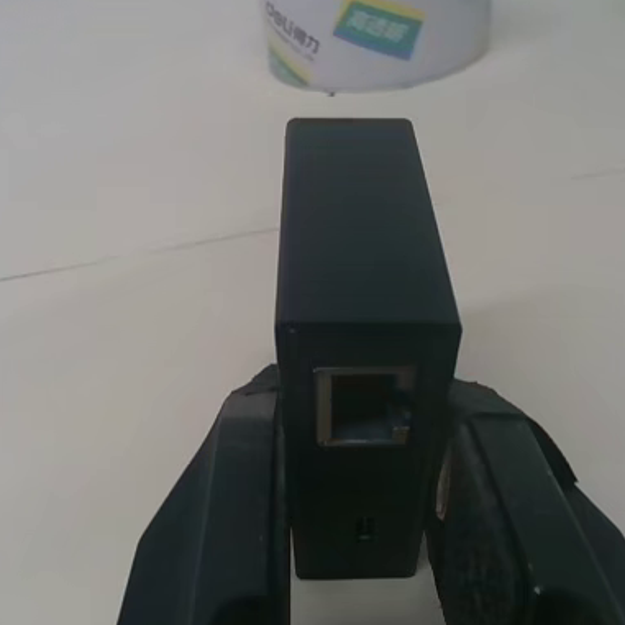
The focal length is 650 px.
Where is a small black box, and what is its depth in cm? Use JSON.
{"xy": [364, 268], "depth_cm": 7.8}
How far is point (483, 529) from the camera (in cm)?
6.7
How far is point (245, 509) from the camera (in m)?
0.06
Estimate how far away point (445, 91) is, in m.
0.24
